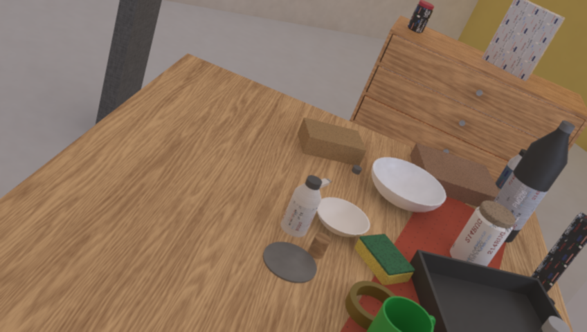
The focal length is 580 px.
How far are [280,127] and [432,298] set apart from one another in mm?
626

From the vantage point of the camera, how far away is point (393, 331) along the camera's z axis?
0.861 meters

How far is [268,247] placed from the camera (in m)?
1.060

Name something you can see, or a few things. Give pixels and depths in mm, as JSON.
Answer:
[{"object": "bottle", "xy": [302, 207], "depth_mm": 1087}, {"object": "cylinder", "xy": [319, 245], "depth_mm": 1072}, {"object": "sponge", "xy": [384, 259], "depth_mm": 1101}, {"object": "bowl", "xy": [342, 217], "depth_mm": 1227}]

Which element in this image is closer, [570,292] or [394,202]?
[394,202]

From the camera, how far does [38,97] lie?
2444 mm

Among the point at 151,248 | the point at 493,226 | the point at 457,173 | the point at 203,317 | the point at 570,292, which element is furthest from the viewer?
the point at 570,292

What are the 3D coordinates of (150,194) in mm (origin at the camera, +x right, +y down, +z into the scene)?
(-266, 53, 1077)

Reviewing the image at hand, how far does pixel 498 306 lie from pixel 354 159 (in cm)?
48.7

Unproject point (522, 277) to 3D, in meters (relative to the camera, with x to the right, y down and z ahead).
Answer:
(0.473, 0.230, 1.192)

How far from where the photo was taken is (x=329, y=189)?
1.312 meters

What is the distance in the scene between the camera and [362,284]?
3.374 ft

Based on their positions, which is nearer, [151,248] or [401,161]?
[151,248]

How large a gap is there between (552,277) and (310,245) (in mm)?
544

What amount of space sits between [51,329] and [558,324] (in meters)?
0.673

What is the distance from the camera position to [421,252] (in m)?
1.139

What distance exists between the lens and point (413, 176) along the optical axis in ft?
4.732

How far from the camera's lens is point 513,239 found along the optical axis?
4.567ft
